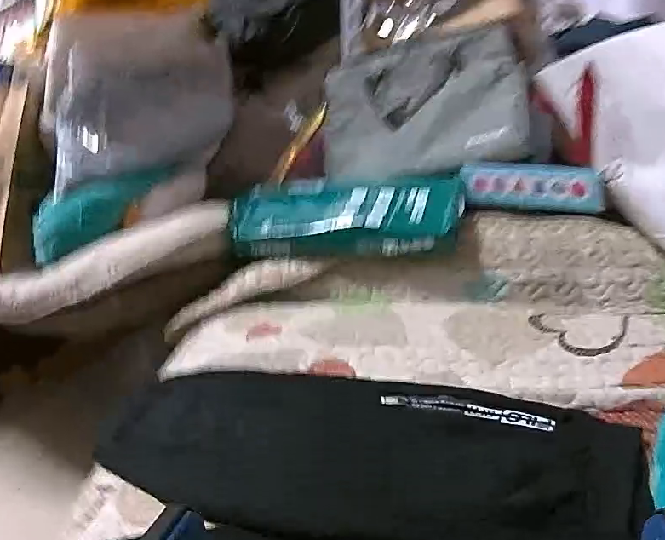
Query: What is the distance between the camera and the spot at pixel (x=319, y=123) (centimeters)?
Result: ~101.4 cm
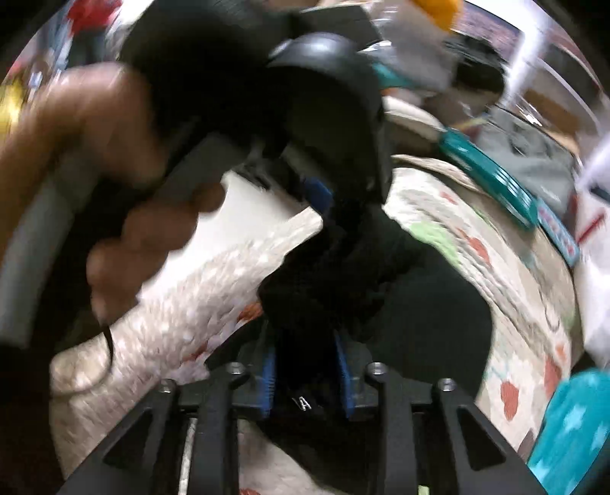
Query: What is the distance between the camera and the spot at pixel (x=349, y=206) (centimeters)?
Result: ~13.0 cm
